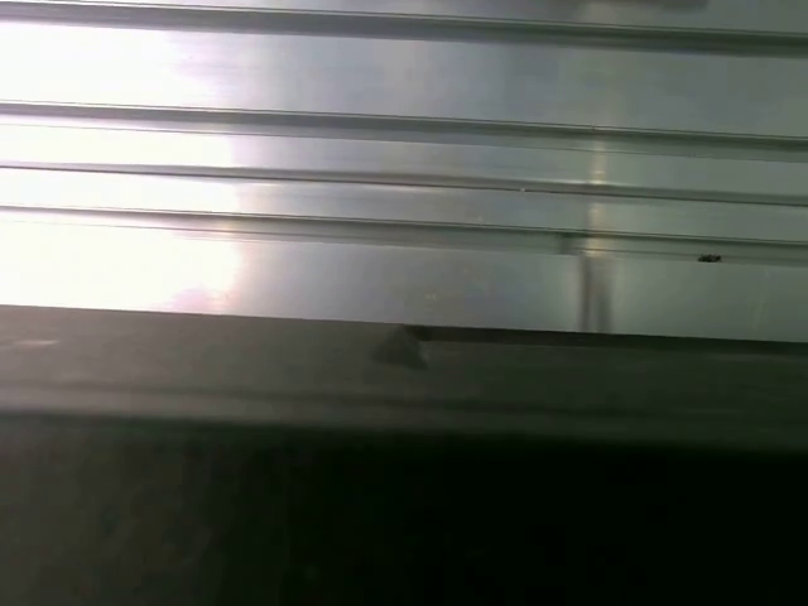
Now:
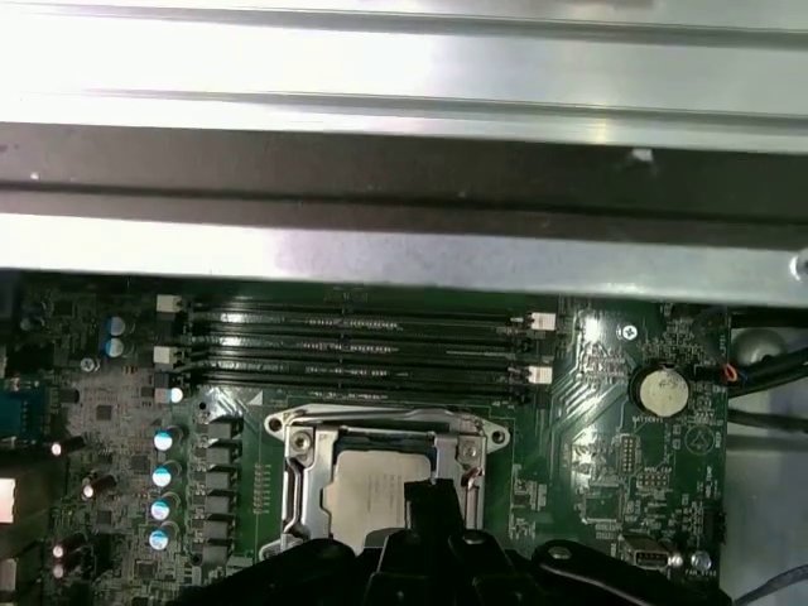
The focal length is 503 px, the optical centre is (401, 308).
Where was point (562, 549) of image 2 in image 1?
on the gripper
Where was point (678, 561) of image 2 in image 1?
out of view
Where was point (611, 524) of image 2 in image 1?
out of view
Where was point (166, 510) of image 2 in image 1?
out of view
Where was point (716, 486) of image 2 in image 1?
out of view
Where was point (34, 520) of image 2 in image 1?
out of view
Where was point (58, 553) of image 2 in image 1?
out of view
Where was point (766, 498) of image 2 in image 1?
out of view
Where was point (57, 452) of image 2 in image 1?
out of view
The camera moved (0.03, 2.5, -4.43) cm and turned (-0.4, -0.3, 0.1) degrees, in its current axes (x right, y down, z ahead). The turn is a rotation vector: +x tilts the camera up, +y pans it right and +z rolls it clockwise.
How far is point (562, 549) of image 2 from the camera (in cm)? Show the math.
Match in image 1: it moves with the camera, so can't triangulate
Estimated depth ~ 10.8 cm
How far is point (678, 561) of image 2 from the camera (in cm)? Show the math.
Match in image 1: out of view, so can't triangulate
Estimated depth ~ 19.6 cm
